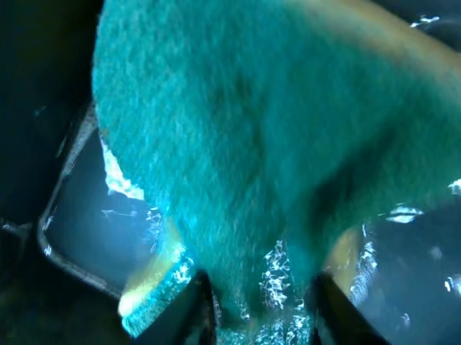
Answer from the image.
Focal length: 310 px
Work out how much the end effector should move sideways and vertically to point at the green sponge at x=295, y=116. [cm] Leave out the unit. Use signs: + is right and up.
Answer: 1, 5
Could you estimate how far the green sponge at x=295, y=116 is from the camera (cm)? Leave out the unit.
Answer: 8
